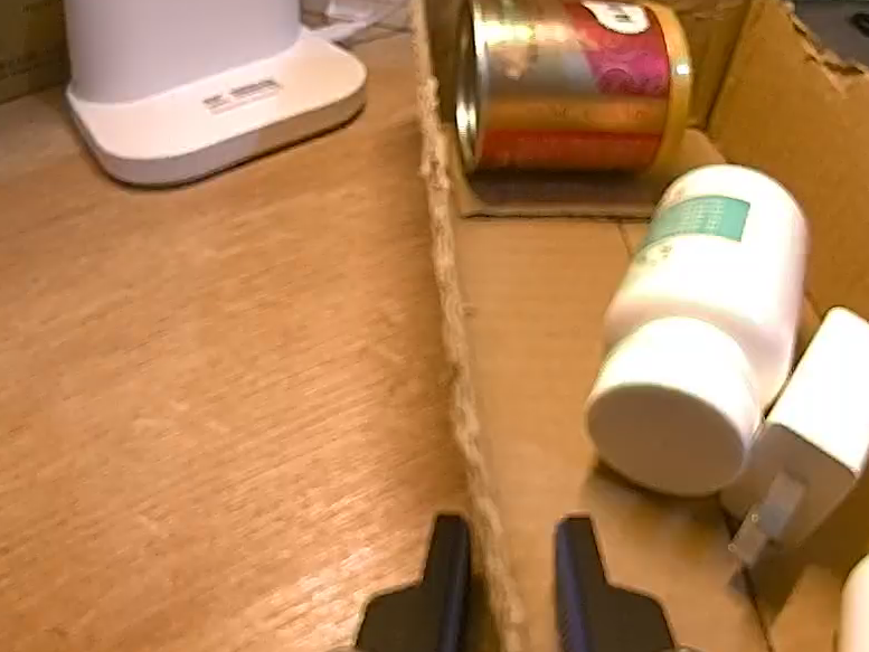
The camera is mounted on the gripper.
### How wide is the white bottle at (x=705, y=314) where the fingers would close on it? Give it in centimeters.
3.9 cm

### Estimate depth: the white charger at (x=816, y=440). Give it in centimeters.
11.8 cm

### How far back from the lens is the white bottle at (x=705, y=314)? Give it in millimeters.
133 mm

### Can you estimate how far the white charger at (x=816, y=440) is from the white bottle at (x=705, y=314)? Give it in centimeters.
3.3 cm

